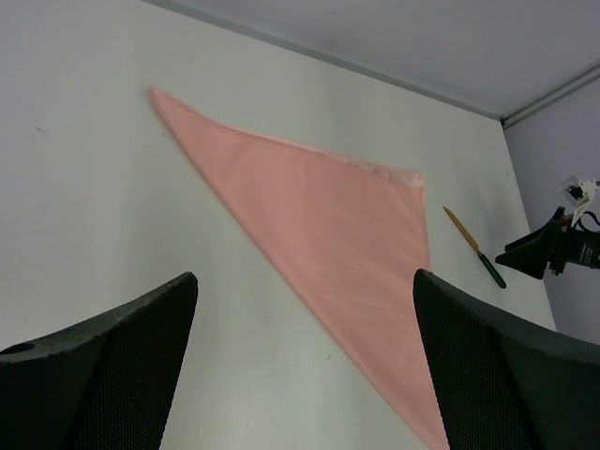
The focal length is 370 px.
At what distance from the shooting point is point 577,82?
80.3 centimetres

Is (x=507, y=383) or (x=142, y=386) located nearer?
(x=507, y=383)

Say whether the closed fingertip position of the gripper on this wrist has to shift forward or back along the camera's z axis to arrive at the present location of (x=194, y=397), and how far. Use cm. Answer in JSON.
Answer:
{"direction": "forward", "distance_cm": 24.9}

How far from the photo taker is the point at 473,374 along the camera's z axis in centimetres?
9.4

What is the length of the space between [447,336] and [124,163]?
1.410 ft

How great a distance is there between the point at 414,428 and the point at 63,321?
469mm

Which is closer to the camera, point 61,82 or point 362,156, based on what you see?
point 61,82

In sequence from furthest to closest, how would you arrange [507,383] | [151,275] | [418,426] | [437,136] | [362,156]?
[437,136] > [362,156] > [418,426] > [151,275] > [507,383]

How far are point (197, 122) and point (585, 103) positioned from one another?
0.832 meters

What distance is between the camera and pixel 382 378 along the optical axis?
518mm

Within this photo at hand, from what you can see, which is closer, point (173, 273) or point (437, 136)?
point (173, 273)

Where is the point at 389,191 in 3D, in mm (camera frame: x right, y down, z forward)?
(145, -62, 635)

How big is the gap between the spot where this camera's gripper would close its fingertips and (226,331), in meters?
0.319

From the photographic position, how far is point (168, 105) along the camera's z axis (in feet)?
1.591

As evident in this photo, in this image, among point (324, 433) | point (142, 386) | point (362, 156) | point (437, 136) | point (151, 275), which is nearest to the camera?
point (142, 386)

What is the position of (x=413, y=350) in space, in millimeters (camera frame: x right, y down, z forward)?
(165, 187, 559)

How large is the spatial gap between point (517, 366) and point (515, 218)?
837mm

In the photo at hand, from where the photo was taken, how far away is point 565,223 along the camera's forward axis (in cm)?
58.6

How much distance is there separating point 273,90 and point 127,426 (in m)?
0.557

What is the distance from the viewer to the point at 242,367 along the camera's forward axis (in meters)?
0.432

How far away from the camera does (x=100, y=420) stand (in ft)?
0.260

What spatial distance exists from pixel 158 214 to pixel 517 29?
69.6cm

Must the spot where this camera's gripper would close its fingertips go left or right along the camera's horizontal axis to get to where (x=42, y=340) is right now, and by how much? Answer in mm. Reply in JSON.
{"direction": "left", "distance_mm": 53}

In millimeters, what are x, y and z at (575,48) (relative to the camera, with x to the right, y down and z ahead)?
(535, -355, 722)

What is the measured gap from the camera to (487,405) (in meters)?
0.087

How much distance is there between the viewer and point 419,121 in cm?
73.8

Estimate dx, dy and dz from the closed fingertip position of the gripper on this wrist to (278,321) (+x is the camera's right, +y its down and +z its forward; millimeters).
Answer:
(-32, 101, 321)
